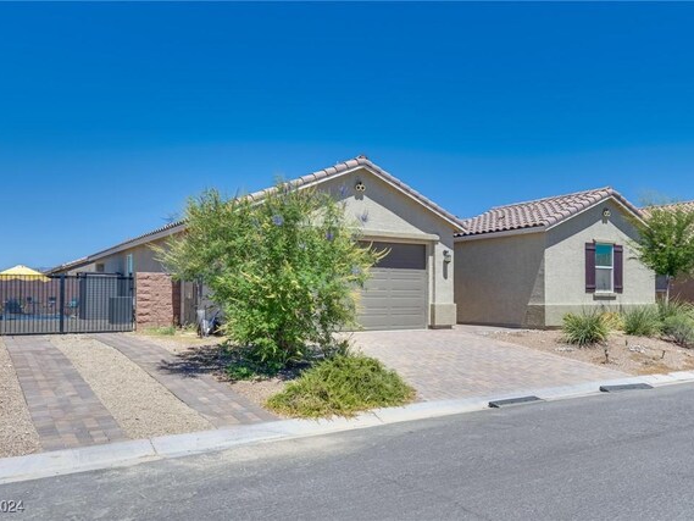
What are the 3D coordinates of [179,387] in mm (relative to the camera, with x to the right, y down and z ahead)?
(-2634, 1999, 9812)

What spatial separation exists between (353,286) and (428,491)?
5.61m

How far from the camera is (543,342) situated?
16.2 metres

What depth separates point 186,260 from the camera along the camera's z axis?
488 inches

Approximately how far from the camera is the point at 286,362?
11.0 meters

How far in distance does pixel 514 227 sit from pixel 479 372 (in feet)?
29.1

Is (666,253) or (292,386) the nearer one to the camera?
(292,386)

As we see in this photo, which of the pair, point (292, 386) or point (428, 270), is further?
point (428, 270)

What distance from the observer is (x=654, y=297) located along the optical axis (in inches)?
874

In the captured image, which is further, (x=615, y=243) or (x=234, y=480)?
(x=615, y=243)

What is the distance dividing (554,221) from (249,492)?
50.6 feet

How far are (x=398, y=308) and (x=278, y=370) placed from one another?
7633 millimetres

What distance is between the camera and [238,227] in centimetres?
1081

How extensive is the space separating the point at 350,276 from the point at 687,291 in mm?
20662

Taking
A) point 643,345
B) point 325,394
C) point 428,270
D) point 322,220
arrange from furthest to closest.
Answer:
point 428,270, point 643,345, point 322,220, point 325,394

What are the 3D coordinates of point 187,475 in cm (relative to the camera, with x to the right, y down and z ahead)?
(-161, 216, 626)

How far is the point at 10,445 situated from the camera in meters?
6.95

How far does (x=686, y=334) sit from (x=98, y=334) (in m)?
15.3

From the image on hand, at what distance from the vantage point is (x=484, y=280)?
70.6ft

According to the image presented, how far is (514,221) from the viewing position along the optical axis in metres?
21.0

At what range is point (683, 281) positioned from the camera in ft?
79.3

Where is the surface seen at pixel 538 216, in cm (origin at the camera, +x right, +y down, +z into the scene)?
(618, -142, 2014)

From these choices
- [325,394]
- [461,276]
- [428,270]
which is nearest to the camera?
[325,394]
